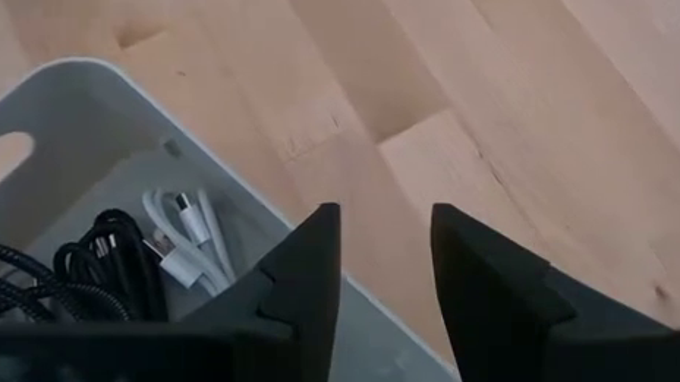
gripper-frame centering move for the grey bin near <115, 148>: left by 12.2 centimetres and down by 2.9 centimetres
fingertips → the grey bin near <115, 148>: 17.2 centimetres
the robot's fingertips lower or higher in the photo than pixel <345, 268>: higher
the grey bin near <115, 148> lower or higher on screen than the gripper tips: higher
